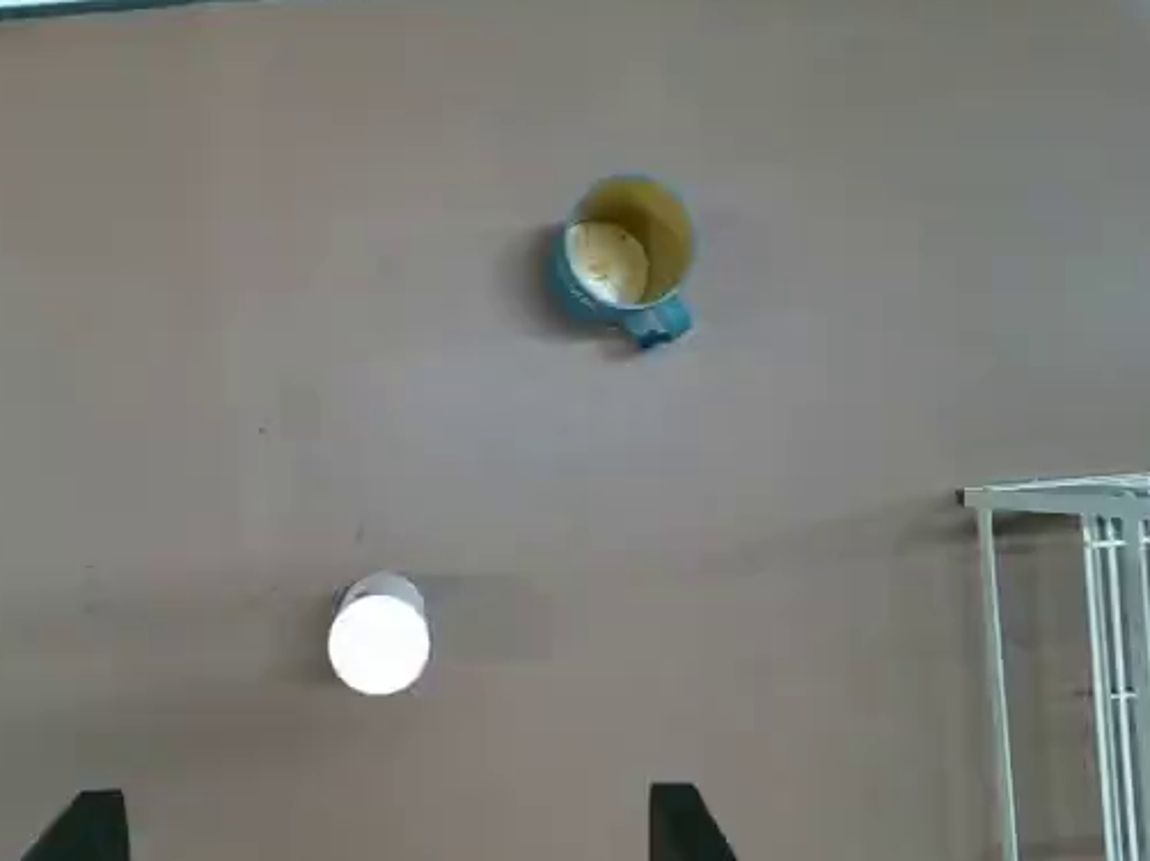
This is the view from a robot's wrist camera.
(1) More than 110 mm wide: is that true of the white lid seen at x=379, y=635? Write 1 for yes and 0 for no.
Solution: 0
